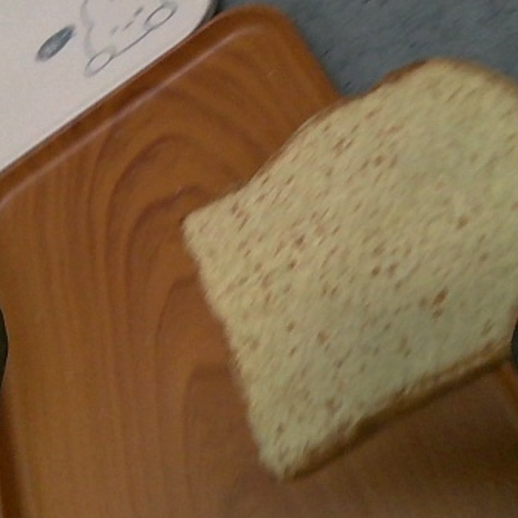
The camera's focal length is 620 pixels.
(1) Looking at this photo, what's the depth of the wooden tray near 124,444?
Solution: 0.267 m.
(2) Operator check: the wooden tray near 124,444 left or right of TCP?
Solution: Left.
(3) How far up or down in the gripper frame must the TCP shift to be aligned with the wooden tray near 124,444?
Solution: 0.163 m down.
